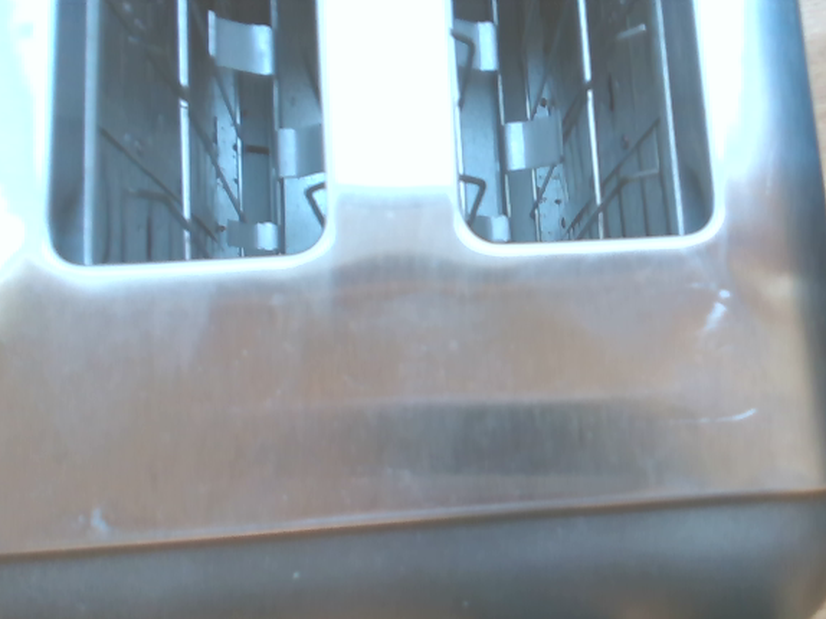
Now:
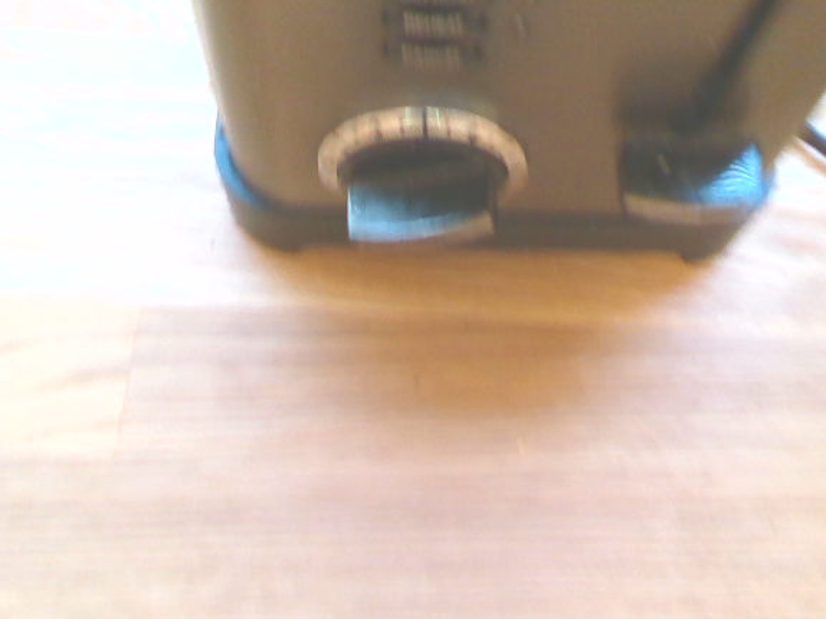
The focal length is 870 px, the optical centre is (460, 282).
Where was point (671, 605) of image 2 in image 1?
out of view
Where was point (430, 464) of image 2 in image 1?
out of view
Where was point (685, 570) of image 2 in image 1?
out of view
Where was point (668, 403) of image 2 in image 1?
out of view
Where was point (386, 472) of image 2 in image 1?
out of view
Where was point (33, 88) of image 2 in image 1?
out of view
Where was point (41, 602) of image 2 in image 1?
out of view
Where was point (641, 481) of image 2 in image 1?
out of view
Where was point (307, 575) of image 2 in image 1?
out of view
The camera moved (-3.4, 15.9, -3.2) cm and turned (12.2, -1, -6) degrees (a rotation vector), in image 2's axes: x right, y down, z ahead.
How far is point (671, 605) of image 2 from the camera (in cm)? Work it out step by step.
Match in image 1: out of view, so can't triangulate
Estimated depth ~ 24.7 cm
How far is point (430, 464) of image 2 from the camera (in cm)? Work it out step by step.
Match in image 1: out of view, so can't triangulate
Estimated depth ~ 26.0 cm
